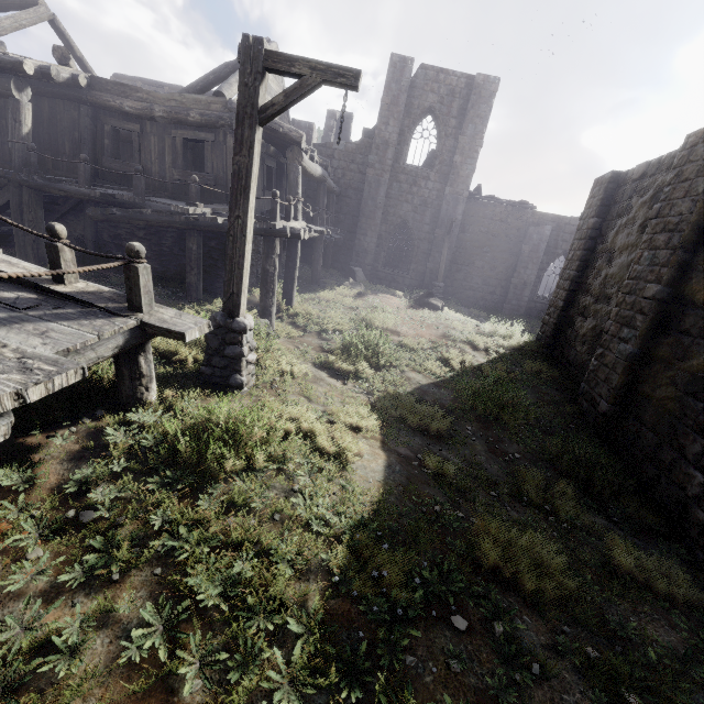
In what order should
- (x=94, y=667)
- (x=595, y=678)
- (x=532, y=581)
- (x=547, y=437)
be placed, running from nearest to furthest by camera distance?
(x=94, y=667) → (x=595, y=678) → (x=532, y=581) → (x=547, y=437)

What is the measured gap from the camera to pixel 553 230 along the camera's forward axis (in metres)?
21.0

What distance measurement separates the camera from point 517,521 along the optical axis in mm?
4422

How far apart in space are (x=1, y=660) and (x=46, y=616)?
26cm

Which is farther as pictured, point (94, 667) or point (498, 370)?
point (498, 370)

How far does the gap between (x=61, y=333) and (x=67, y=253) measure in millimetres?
1473

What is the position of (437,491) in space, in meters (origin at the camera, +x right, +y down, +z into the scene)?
(1.14, 1.86, 4.71)

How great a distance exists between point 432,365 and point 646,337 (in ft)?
15.4

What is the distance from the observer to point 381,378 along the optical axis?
8.73 meters

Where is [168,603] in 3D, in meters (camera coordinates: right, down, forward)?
(-1.28, 1.76, 2.46)

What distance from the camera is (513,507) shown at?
500cm

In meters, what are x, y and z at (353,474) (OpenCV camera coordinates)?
(0.02, 1.53, 4.38)

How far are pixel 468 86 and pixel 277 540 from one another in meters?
23.8

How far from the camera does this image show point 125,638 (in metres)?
2.30

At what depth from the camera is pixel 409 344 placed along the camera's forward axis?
11.0 m

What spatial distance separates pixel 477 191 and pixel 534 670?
22.5 metres

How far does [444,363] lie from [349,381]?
345 cm

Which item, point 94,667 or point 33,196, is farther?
point 33,196

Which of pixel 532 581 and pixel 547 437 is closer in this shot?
pixel 532 581

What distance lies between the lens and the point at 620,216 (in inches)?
389

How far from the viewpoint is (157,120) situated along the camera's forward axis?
10875mm

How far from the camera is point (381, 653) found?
8.00 feet

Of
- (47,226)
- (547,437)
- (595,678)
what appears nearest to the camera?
(595,678)
